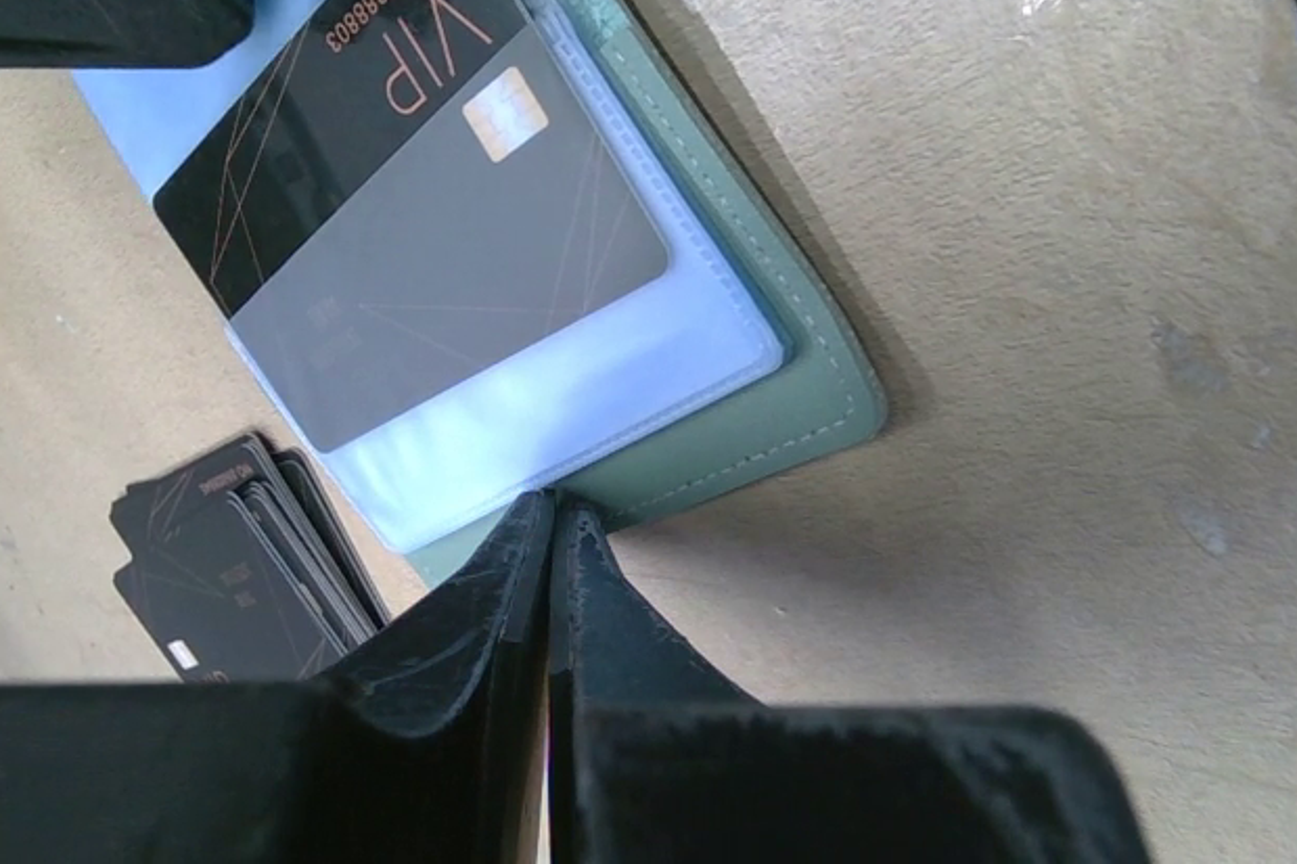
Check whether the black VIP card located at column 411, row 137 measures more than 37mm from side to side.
yes
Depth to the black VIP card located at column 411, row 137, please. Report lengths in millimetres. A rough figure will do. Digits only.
122
